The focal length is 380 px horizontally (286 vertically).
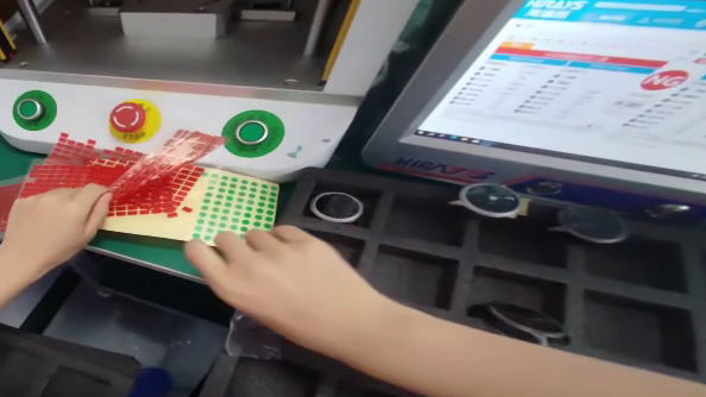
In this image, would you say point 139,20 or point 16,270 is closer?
point 16,270

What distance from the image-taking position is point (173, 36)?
40.7 cm

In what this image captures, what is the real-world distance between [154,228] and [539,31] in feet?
1.000

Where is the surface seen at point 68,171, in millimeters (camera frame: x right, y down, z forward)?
(-278, -50, 340)

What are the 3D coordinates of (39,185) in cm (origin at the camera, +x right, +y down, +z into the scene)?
(-30.5, -3.1, 32.1)

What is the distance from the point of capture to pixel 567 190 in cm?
46.0

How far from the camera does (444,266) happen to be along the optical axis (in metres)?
0.393

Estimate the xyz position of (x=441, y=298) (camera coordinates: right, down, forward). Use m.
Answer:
(0.064, 0.105, 0.364)

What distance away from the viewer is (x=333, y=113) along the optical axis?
1.339ft

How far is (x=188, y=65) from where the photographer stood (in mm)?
413

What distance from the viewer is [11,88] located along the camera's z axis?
33.9 cm

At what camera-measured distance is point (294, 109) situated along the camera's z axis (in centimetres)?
40.0

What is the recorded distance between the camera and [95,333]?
2.583 ft

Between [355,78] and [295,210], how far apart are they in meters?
0.148

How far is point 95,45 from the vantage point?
40.2cm

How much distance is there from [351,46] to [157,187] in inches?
8.34

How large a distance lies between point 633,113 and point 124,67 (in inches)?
16.07

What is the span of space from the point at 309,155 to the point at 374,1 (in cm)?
15.0

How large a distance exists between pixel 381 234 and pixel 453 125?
0.426 ft
